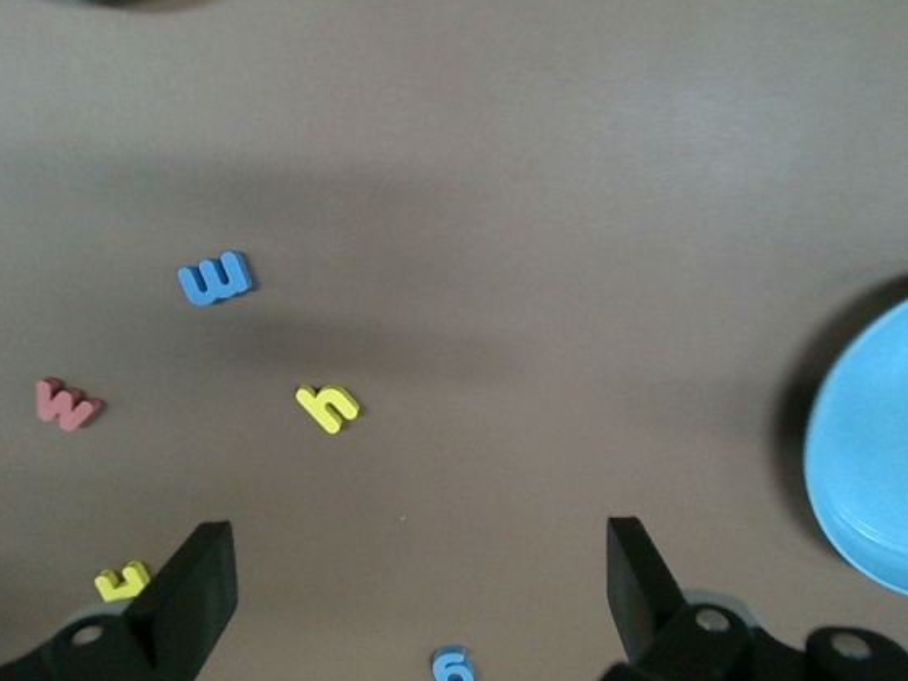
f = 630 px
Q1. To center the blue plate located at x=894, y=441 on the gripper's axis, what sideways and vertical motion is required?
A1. right 26.3 centimeters, down 4.7 centimeters

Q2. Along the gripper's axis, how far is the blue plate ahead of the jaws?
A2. 19.4 centimeters

